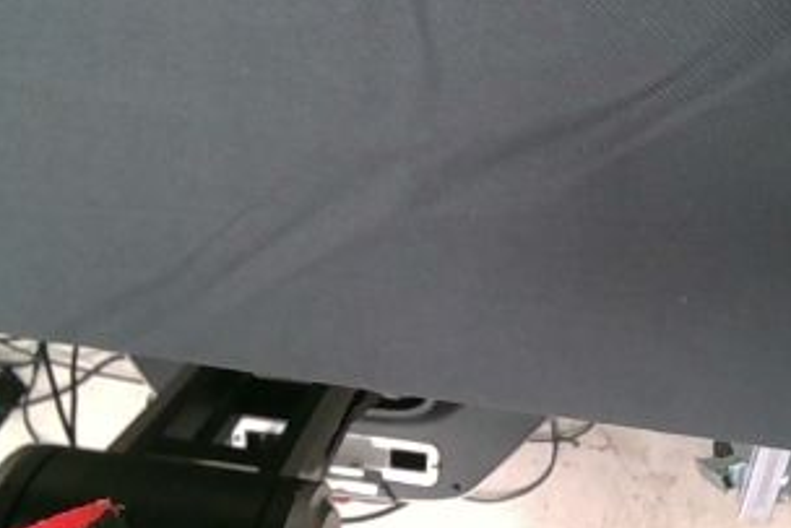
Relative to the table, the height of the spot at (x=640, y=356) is 0 millimetres.
